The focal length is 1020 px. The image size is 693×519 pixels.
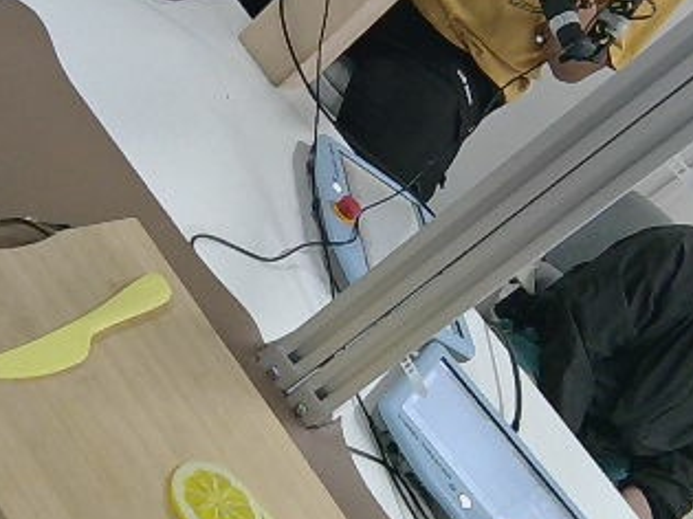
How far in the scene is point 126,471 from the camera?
55.2 centimetres

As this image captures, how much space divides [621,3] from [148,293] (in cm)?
83.8

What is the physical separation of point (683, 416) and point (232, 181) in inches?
46.10

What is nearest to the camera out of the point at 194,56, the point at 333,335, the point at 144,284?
the point at 144,284

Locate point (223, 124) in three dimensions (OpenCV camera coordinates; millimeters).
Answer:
(-146, -160, 1196)

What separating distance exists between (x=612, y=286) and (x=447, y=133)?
0.506m

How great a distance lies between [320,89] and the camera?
59.49 inches

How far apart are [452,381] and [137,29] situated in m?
0.545

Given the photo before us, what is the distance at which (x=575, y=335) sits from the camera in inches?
74.79

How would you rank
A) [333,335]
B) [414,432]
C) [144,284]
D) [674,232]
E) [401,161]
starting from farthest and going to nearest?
[674,232] > [401,161] > [414,432] > [333,335] > [144,284]

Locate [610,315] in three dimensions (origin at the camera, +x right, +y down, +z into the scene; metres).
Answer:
(0.489, 0.104, 1.898)

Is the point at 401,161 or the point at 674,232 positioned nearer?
the point at 401,161

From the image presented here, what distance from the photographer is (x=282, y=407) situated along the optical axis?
2.349ft

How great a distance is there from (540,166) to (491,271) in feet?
0.247

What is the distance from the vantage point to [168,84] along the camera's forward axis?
1.154 metres

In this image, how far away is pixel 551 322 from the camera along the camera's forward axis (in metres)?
1.982

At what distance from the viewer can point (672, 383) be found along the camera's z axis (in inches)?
75.27

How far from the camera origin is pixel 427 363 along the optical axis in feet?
3.703

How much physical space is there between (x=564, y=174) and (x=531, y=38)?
1138 millimetres

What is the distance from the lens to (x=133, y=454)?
56.4 cm

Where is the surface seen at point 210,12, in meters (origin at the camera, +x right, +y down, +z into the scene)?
(-0.186, -0.337, 1.371)

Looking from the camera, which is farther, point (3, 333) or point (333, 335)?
point (333, 335)

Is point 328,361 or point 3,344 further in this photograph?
point 328,361
